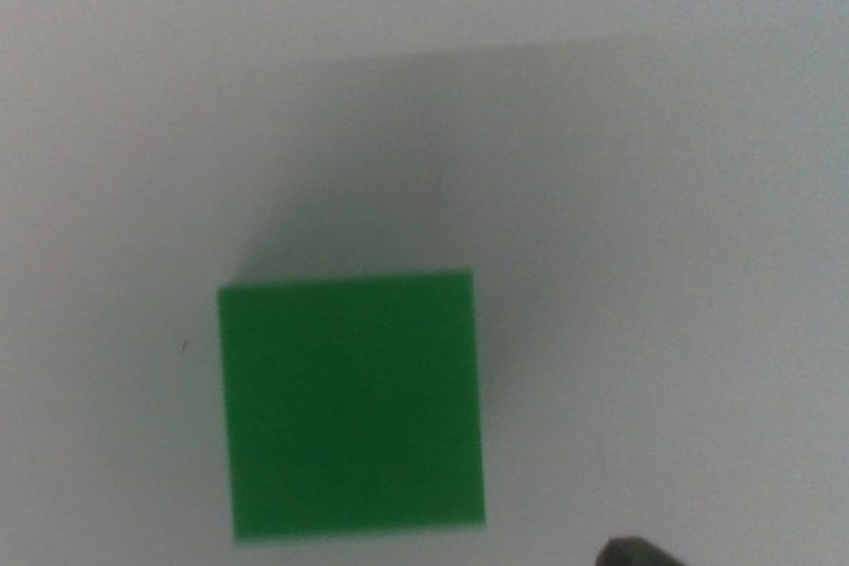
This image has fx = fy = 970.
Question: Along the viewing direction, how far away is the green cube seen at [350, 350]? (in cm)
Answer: The depth is 17.7 cm.

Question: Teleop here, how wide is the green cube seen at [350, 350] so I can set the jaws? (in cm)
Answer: Best guess: 4.6 cm.

